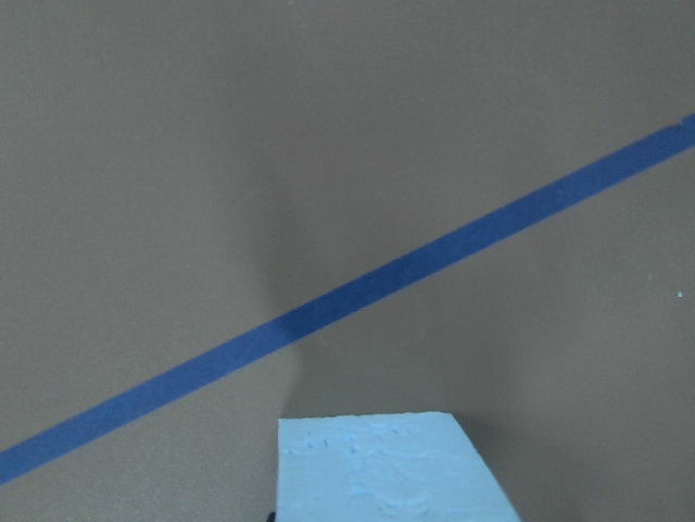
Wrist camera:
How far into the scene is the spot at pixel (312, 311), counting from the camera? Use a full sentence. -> The spot at pixel (312, 311) lies at roughly 16.2 centimetres from the camera.
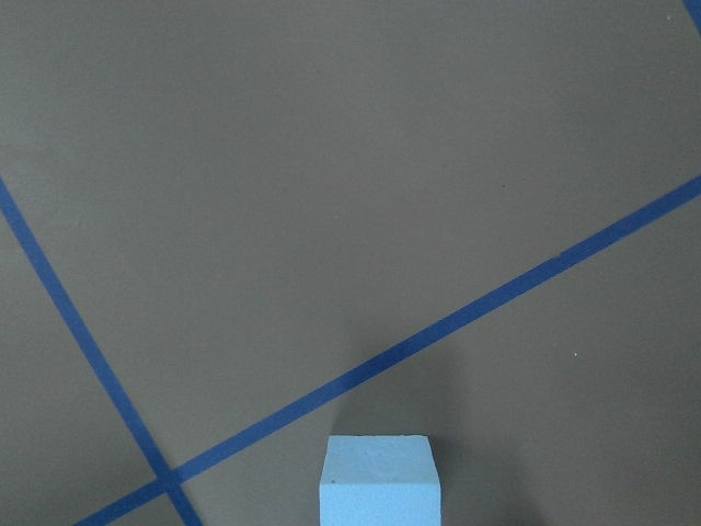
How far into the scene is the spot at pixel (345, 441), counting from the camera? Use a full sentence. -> The spot at pixel (345, 441) lies at roughly 29.4 centimetres from the camera.
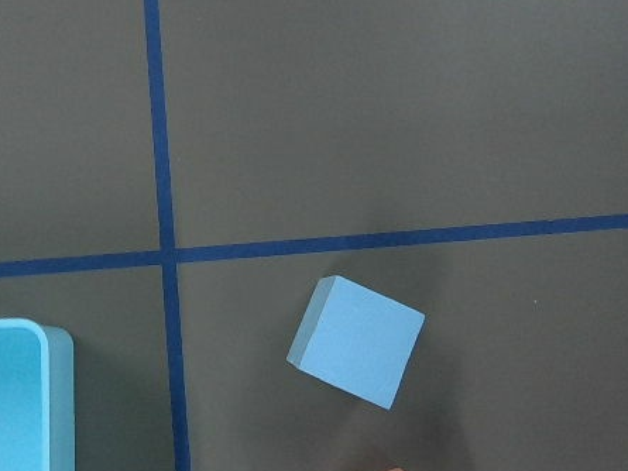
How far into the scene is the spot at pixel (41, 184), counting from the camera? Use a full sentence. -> The spot at pixel (41, 184) lies at roughly 42.8 centimetres from the camera.
